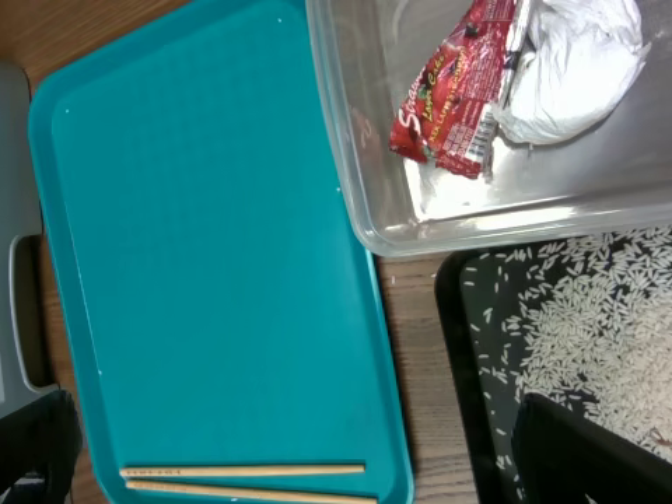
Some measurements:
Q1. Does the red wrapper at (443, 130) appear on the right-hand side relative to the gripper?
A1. Yep.

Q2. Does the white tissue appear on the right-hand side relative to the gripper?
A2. Yep.

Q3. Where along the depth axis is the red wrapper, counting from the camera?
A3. 10.7 in.

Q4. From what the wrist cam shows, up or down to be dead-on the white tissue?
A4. Up.

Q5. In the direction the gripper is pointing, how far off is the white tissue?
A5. 6.6 in.

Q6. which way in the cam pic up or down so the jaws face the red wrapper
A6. Up.

